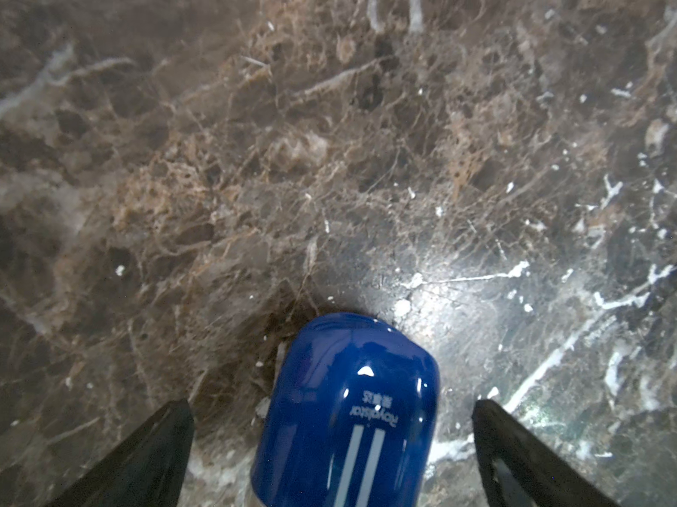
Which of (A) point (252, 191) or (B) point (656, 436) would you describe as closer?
(A) point (252, 191)

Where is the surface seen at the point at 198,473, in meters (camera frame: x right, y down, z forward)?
(-0.053, 0.078, 0.108)

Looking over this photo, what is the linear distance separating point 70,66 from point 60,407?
108mm

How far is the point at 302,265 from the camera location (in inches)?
4.35

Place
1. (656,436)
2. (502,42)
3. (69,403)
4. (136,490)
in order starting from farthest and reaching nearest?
(656,436) > (502,42) > (69,403) > (136,490)

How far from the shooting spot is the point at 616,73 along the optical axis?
0.134 metres

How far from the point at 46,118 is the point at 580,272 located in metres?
0.218

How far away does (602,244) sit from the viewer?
13.8cm

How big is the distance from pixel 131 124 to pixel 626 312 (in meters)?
0.225

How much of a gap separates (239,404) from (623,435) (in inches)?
7.35

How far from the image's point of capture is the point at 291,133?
0.107 meters

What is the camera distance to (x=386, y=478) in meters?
0.088

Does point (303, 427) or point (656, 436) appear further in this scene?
point (656, 436)

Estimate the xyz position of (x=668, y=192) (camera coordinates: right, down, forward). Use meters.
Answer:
(0.159, -0.028, 0.144)

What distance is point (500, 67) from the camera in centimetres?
12.2

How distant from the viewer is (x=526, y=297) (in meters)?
0.132

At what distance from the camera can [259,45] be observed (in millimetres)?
103

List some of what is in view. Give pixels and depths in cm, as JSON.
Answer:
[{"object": "electric shaver", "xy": [349, 415], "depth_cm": 8.6}]
